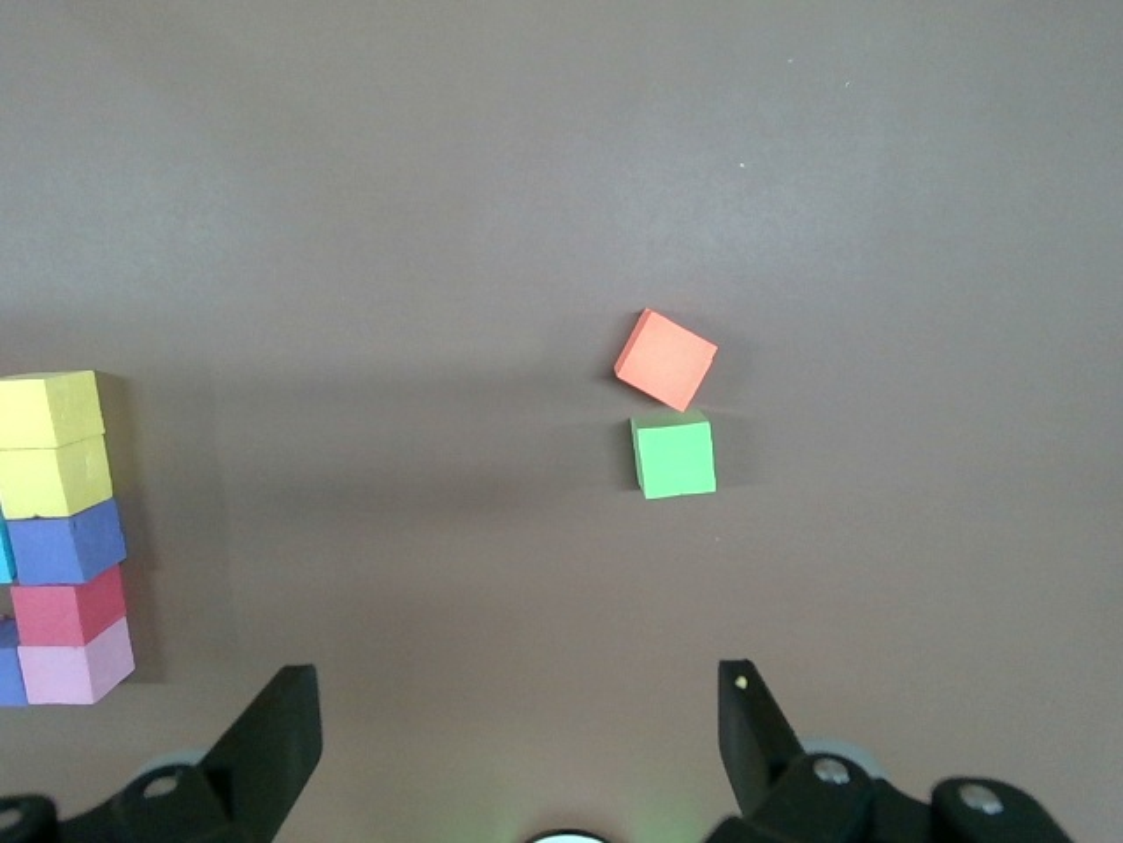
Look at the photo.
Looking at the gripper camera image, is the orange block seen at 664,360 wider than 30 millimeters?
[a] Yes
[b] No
[a] Yes

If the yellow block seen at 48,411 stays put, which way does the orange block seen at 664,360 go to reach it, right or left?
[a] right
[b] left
[b] left

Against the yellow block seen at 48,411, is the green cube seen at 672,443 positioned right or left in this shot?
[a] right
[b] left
[a] right

